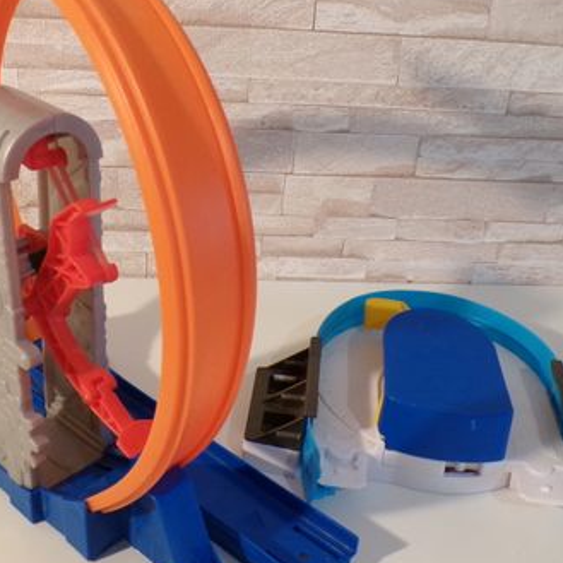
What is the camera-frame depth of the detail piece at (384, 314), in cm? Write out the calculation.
Opposite edges: (363, 308), (409, 308)
Physical size parallel to the image plane ≈ 3.1 cm
Apparent size = 409 - 363 = 46 px
Focal length ≈ 830 px
Depth = focal length × physical size / apparent size = 830 × 3.1 / 46 = 55.9 cm
